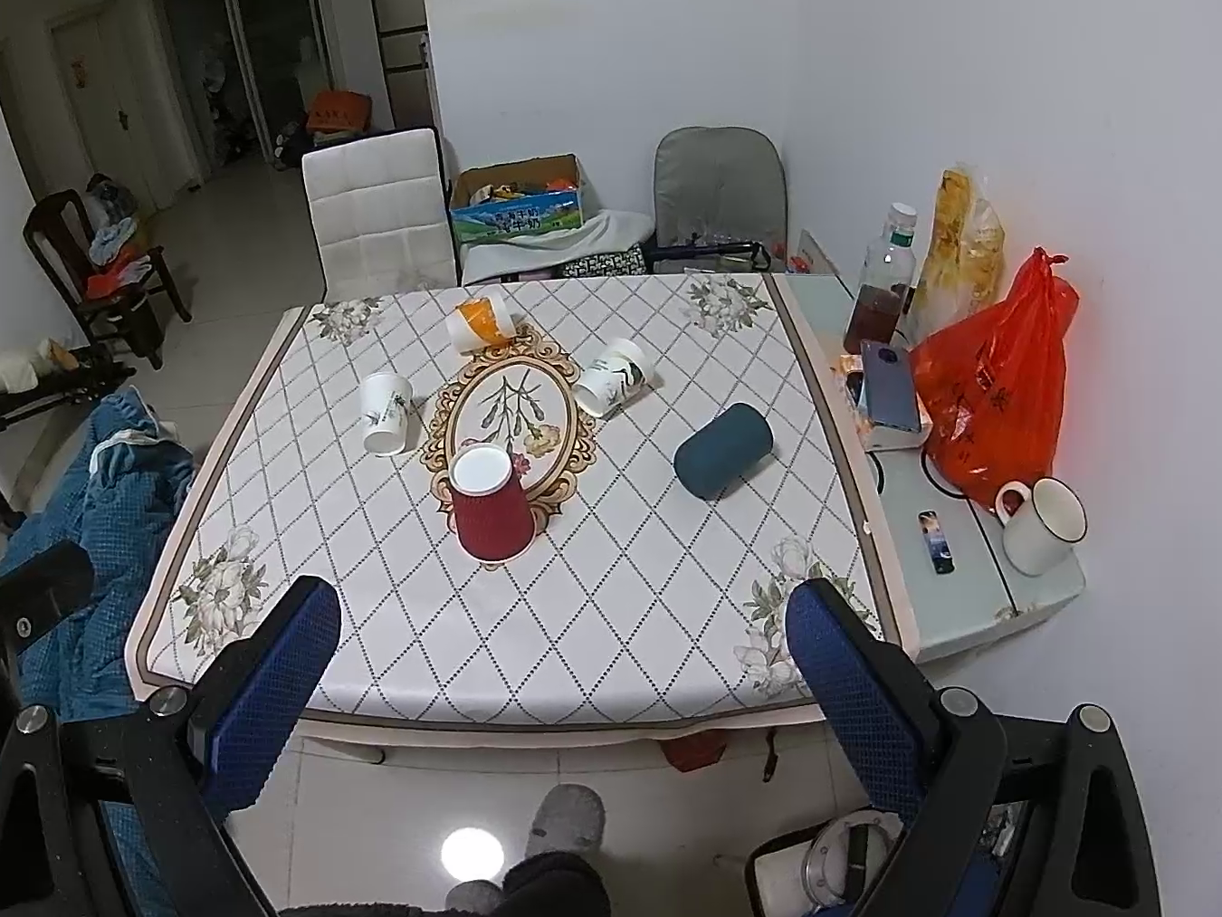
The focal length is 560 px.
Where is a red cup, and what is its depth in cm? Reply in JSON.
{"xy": [491, 513], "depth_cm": 51.7}
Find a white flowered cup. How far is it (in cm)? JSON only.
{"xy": [617, 375], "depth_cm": 71.4}
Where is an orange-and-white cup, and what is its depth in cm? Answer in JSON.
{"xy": [482, 321], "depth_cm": 75.5}
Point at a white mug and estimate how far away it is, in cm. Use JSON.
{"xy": [386, 395], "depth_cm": 69.0}
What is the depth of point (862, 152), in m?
0.957
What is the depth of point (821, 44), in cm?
98.4
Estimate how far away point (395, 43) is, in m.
3.150
